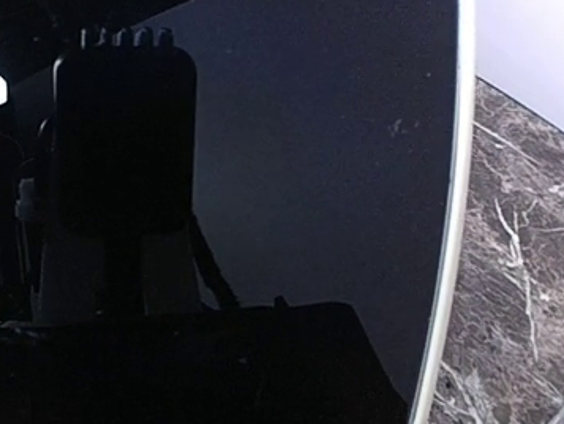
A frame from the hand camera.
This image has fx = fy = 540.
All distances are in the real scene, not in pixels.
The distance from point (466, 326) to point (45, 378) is 0.377 m.
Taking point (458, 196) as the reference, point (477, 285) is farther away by 0.344 m.
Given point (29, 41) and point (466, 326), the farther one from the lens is point (466, 326).
